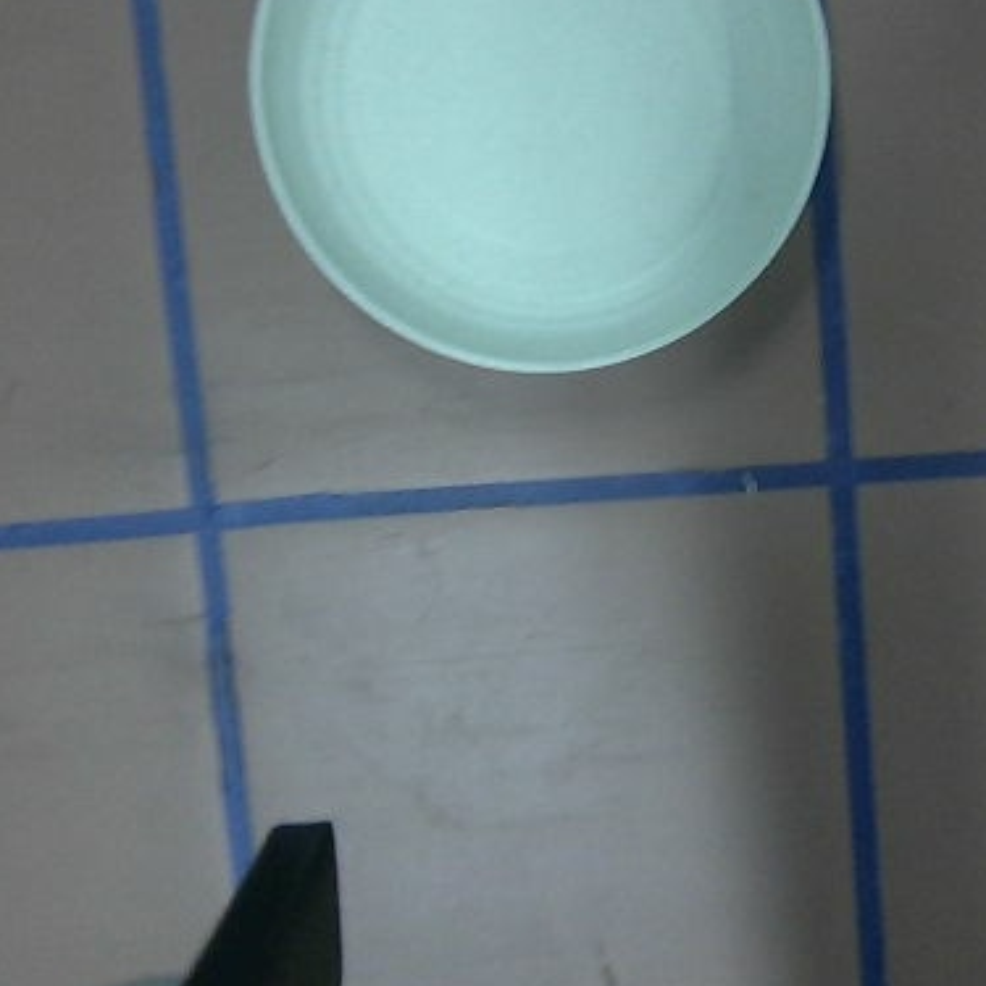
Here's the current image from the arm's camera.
- how much do we translate the arm in the plane perpendicular to the gripper's axis to target the pale green plate @ (537, 64)
Use m.
- Left: 0.038 m, up: 0.154 m
- Would the hand remain short of the pale green plate @ (537, 64) following a 0.2 m forward move along its axis? True or false?
- True
